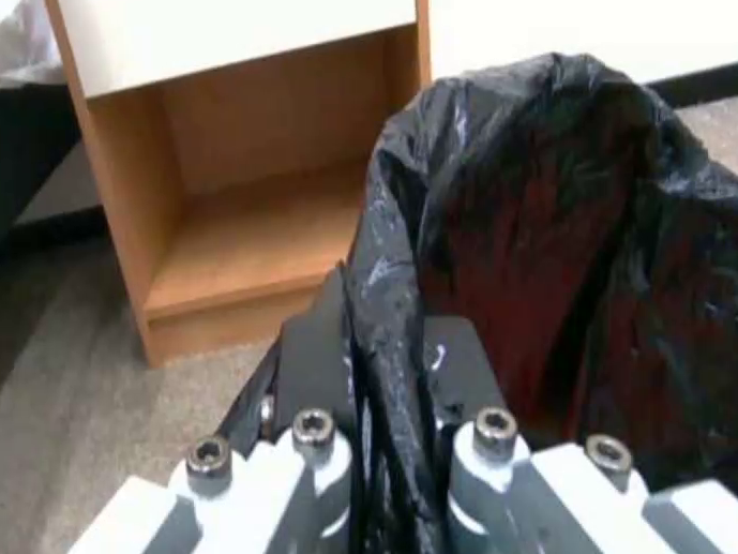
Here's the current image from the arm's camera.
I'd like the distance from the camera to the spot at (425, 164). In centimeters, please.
15.8 centimeters
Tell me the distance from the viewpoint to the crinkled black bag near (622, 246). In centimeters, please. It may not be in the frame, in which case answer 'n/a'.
20.6 centimeters
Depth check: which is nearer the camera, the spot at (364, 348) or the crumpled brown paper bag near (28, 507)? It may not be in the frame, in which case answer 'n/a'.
n/a
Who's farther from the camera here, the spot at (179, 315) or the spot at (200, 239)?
the spot at (200, 239)
